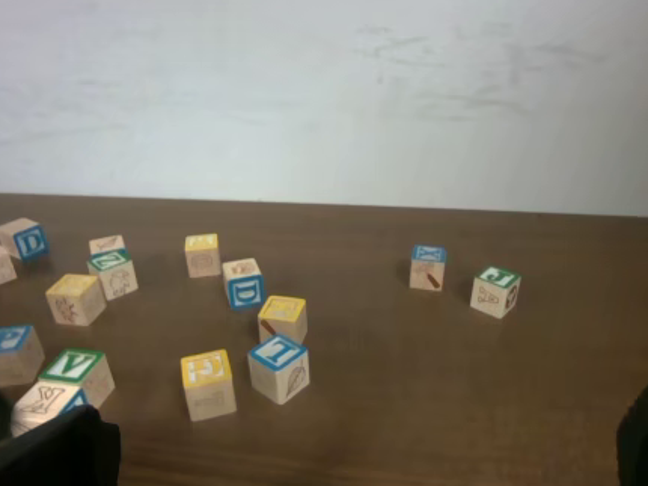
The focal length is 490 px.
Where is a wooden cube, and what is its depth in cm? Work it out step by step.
Pixel: (205, 367)
Opposite edges: (201, 353), (215, 417)
Span in pixels = sqrt((215 - 201)^2 + (417 - 353)^2) = 66 px
Actual span: about 4.3 cm
Distance = focal length * actual span / span in pixels = 490 * 4.3 / 66 = 31.9 cm
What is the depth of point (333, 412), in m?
0.330
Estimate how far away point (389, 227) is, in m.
0.584
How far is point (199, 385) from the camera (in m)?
0.310
